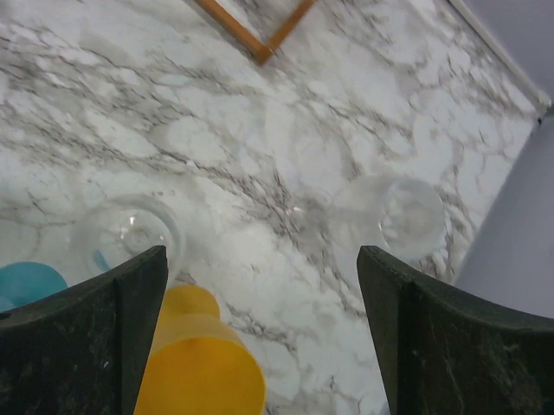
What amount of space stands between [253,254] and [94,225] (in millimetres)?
165

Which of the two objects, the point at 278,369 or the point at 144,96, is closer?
the point at 144,96

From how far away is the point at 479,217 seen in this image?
1.600 feet

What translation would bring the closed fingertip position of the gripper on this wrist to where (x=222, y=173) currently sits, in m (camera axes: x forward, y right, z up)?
(0.225, -0.055, 0.057)

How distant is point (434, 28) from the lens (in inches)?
18.39

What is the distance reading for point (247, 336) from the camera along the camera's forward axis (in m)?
0.382

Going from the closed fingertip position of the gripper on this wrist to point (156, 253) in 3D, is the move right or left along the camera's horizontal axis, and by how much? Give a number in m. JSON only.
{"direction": "left", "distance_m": 0.041}

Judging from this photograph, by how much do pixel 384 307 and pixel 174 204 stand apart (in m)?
0.287

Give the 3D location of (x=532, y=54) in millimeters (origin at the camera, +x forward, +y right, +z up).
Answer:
(498, 375, 229)

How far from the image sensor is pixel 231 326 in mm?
378

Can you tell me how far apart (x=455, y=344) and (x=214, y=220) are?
1.049 feet

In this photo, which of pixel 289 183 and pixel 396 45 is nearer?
pixel 289 183

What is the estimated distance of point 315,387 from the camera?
40.7 centimetres

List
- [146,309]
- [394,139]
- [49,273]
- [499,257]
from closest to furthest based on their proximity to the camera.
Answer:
[146,309]
[49,273]
[394,139]
[499,257]

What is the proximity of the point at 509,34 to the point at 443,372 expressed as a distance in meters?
0.589

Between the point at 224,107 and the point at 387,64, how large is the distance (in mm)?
226

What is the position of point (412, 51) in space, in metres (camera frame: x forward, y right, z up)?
(0.455, 0.180, 0.213)

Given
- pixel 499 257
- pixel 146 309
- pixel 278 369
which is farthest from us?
pixel 499 257

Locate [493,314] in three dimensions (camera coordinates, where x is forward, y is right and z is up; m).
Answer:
(0.072, 0.046, -0.023)

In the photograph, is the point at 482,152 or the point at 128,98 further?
the point at 482,152

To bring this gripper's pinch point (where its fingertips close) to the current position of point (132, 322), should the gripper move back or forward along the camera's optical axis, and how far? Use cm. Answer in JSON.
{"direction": "back", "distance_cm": 4.0}

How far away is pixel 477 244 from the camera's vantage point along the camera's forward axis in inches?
19.53

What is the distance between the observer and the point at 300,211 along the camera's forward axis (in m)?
0.402

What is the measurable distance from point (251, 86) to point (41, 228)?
0.259 m

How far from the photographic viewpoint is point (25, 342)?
0.063 meters

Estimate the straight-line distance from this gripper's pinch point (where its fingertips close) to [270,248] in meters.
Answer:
0.243

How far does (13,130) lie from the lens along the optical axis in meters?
0.314
